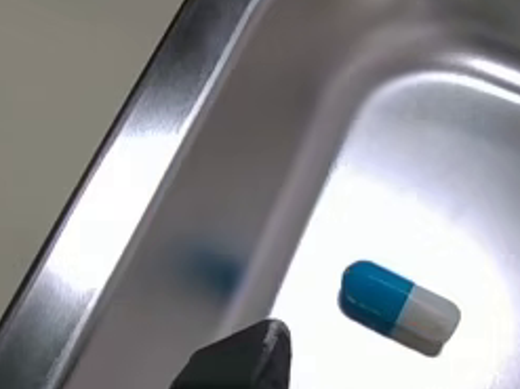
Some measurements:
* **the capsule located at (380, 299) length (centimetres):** 2
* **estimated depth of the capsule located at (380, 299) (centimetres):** 13
